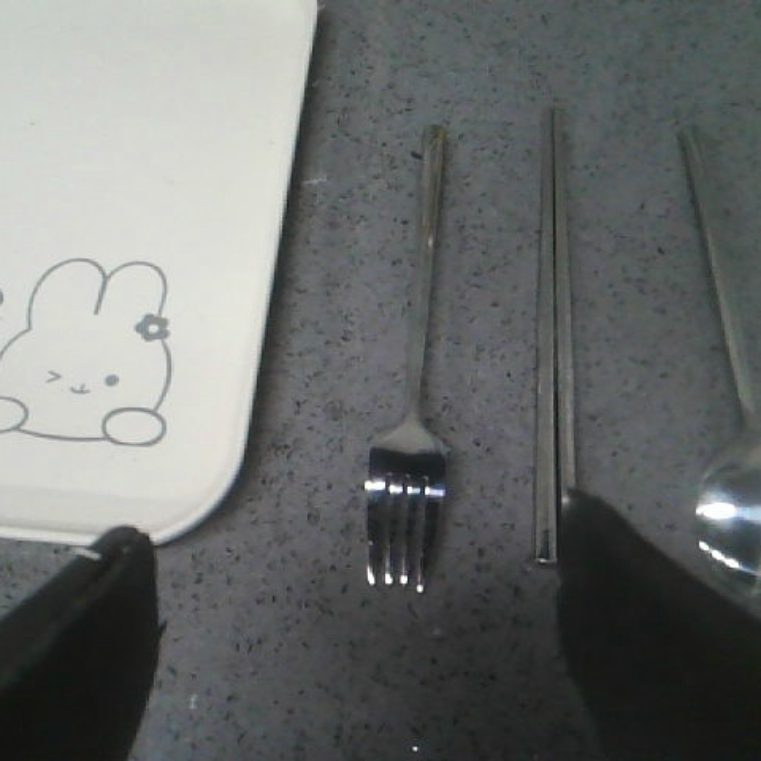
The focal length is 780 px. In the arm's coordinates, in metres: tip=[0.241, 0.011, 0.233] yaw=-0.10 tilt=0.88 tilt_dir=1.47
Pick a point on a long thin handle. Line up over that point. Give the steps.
Long thin handle: pixel (709, 213)
Going straight down, the gripper lands at: (369, 691)
Gap right in the picture ≈ 0.133 m
Gap up in the picture ≈ 0.165 m
Picture right, in the arm's axes = (cos(yaw), sin(yaw)) = (cos(-0.10), sin(-0.10)) = (0.995, -0.100)
Picture up, in the arm's axes = (-sin(yaw), cos(yaw)) = (0.100, 0.995)
Move = gap right · picture right + gap up · picture up = 0.133 · (0.995, -0.100) + 0.165 · (0.100, 0.995) = (0.149, 0.151) m
Goal = tip + move = (0.241, 0.011) + (0.149, 0.151) = (0.390, 0.162) m
Length of the move = √(0.149² + 0.151²) = 0.212 m
Lined up already (within 0.02 m)? 0.212 ≥ 0.02, so no
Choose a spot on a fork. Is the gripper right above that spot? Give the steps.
Fork: pixel (406, 487)
Going straight down, the gripper lands at: (369, 691)
Gap right in the picture ≈ 0.013 m
Gap up in the picture ≈ 0.059 m
Picture right, in the arm's axes = (cos(yaw), sin(yaw)) = (cos(-0.10), sin(-0.10)) = (0.995, -0.100)
Picture up, in the arm's axes = (-sin(yaw), cos(yaw)) = (0.100, 0.995)
Move = gap right · picture right + gap up · picture up = 0.013 · (0.995, -0.100) + 0.059 · (0.100, 0.995) = (0.019, 0.057) m
Goal = tip + move = (0.241, 0.011) + (0.019, 0.057) = (0.260, 0.068) m
Length of the move = √(0.019² + 0.057²) = 0.060 m
Lined up (within 0.02 m)? 0.060 ≥ 0.02, so no
